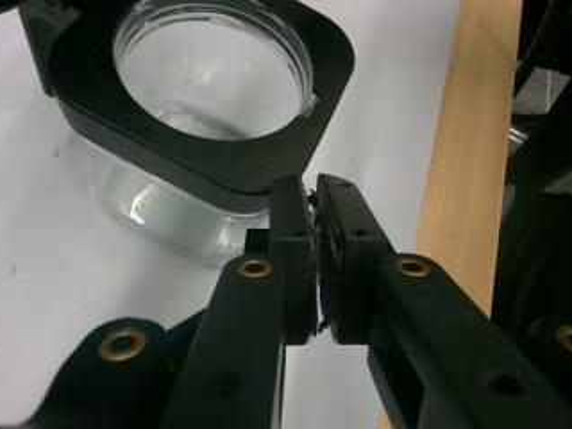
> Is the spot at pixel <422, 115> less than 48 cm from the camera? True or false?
True
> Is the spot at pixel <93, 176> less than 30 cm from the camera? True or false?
True
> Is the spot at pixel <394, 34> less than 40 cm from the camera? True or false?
True
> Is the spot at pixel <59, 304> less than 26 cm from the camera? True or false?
True
